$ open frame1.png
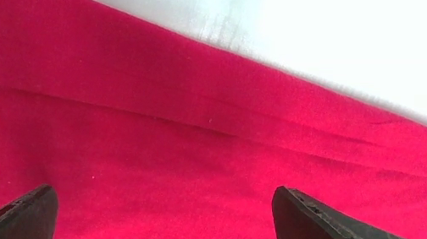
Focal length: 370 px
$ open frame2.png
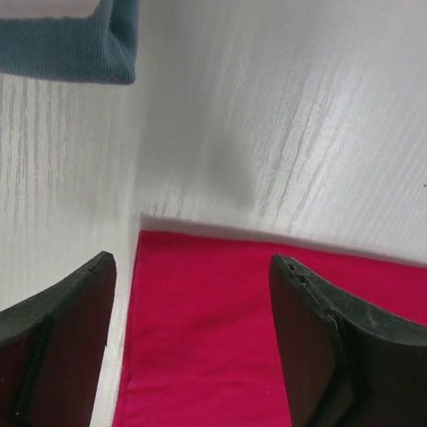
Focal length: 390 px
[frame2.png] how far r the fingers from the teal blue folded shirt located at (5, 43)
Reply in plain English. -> The teal blue folded shirt located at (5, 43) sits 3.8 inches from the gripper's fingertips.
